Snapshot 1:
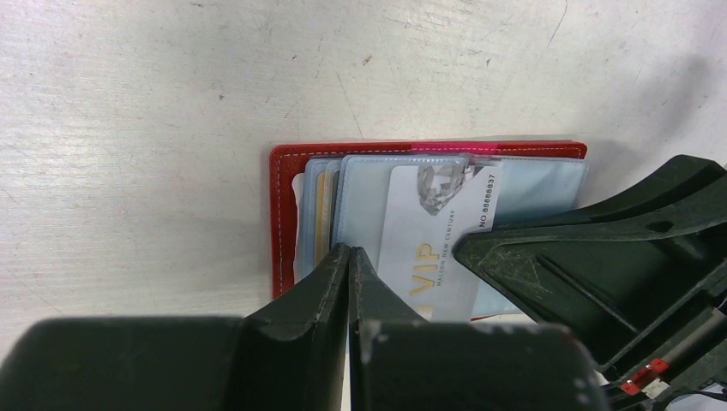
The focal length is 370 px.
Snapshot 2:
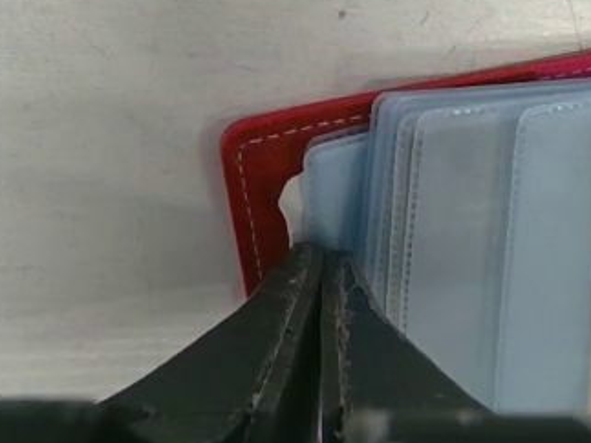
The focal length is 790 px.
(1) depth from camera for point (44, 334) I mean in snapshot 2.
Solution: 5.9 inches
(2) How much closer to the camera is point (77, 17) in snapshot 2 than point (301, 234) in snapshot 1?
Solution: 1.2 inches
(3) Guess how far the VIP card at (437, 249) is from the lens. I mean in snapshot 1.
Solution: 6.7 inches
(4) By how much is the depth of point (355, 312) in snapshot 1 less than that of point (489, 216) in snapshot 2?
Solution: 2.6 inches
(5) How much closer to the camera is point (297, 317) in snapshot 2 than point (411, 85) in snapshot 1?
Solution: 1.6 inches
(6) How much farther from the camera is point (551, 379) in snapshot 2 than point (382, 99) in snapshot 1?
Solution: 1.1 inches
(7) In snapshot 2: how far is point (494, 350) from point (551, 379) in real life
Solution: 0.7 inches
